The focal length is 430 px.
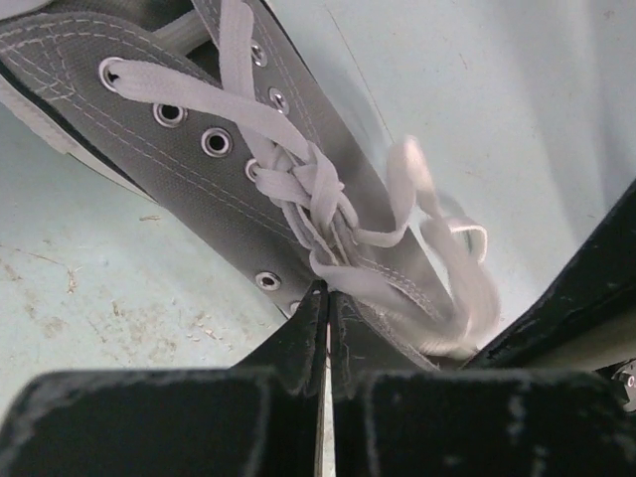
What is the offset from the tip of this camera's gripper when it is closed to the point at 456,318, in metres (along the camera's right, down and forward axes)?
(0.049, 0.013, 0.012)

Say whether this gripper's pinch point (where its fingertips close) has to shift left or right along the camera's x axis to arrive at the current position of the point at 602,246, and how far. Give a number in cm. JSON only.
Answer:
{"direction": "right", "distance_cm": 4.2}

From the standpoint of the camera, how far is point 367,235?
5.50 inches

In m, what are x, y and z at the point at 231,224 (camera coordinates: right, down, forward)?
(-0.028, -0.005, 0.139)

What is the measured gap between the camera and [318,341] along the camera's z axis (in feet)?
0.31

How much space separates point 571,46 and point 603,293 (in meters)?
0.29

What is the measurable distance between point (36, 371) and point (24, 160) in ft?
0.25

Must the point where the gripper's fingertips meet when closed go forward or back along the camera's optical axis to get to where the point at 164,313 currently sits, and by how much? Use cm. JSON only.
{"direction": "forward", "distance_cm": 2.8}

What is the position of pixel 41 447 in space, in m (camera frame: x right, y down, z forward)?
(-0.020, 0.015, 0.031)

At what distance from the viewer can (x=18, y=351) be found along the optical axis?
0.15 meters

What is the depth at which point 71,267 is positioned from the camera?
16.0 centimetres

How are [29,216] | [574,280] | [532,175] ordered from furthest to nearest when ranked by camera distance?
[532,175], [29,216], [574,280]

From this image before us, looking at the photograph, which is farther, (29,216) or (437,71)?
(437,71)

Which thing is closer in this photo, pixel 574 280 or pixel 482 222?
pixel 574 280

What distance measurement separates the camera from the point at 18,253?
152mm

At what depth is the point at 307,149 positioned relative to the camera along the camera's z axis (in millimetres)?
128

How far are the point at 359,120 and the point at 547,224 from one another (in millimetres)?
170

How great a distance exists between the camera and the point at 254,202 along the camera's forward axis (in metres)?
0.14

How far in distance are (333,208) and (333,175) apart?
1.0 cm

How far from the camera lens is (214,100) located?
0.12m

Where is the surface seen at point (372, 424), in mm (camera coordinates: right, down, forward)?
(4, 14, 33)

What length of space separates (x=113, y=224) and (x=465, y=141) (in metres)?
0.19

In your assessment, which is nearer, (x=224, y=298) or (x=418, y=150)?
(x=224, y=298)

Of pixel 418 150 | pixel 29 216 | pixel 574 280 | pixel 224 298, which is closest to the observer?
pixel 574 280

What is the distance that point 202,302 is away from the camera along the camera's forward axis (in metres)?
0.18

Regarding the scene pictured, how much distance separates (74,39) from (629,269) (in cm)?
13.6

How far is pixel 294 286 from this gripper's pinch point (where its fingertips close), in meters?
0.01
